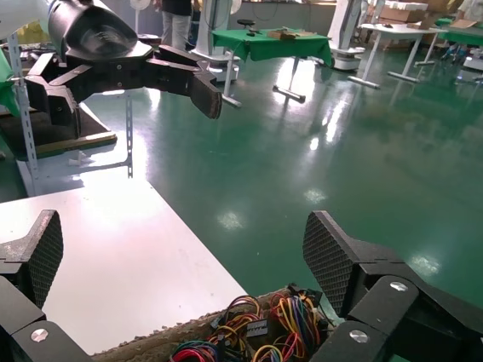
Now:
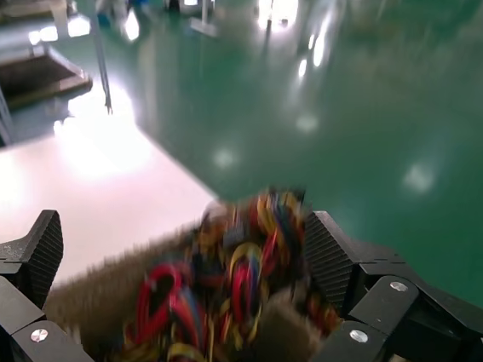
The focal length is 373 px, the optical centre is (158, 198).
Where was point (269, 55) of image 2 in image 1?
[284, 129]
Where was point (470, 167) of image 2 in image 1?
[475, 263]
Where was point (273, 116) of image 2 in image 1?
[284, 188]
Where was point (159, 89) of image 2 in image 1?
[177, 148]
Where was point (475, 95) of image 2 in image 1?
[481, 192]
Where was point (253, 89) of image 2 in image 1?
[266, 160]
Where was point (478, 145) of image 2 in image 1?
out of view
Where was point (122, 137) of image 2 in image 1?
[143, 199]
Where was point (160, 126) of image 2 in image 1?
[172, 186]
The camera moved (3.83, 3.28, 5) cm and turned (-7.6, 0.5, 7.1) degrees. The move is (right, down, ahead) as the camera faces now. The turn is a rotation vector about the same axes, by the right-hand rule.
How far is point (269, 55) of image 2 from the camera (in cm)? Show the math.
Same point in image 1: (284, 129)
Lens distortion: small
Without the rotation = (284, 129) rotated by (7.6, -0.5, -7.1) degrees = (272, 61)
Parallax in y = 61 − 55 = 6 px, too small to triangulate
Estimated depth ≈ 293.3 cm
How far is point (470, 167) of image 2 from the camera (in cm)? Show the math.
Same point in image 1: (475, 263)
Lens distortion: small
Without the rotation = (475, 263) rotated by (7.6, -0.5, -7.1) degrees = (470, 174)
Parallax in y = 174 − 167 = 7 px, too small to triangulate
Estimated depth ≈ 179.9 cm
